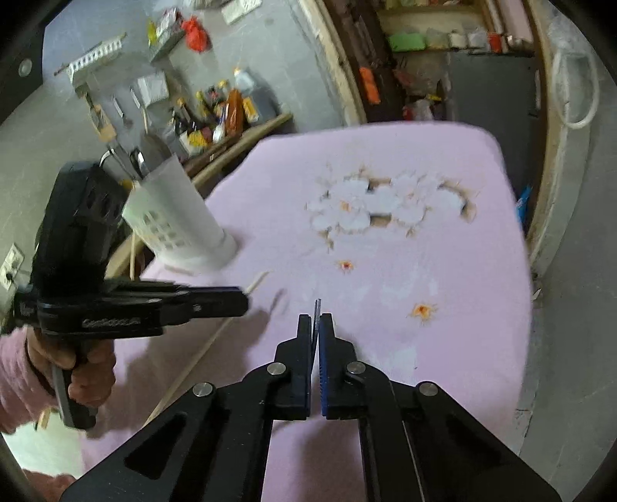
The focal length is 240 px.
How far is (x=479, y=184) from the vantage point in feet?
0.653

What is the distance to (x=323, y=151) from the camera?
1.216 ft

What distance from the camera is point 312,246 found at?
223 mm

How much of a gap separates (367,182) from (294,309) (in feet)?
0.597

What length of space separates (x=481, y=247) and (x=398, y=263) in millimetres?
74

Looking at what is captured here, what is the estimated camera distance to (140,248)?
44.6 cm

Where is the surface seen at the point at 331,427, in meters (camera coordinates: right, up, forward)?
(0.012, -0.096, 0.111)

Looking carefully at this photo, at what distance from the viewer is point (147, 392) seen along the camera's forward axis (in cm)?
16.0

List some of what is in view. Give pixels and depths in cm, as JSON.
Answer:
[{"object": "white holder", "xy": [181, 216], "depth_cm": 21.1}]

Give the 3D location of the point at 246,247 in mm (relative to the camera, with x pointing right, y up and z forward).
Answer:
(-72, 15, 264)

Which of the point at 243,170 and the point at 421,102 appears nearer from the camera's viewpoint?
the point at 243,170

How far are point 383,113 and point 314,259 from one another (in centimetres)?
128.9

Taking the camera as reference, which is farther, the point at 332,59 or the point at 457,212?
the point at 332,59

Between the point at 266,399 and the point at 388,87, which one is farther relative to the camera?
the point at 388,87

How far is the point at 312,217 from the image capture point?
0.258 m

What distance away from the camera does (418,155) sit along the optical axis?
0.272m

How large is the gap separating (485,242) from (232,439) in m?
0.206

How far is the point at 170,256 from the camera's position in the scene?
26.3cm
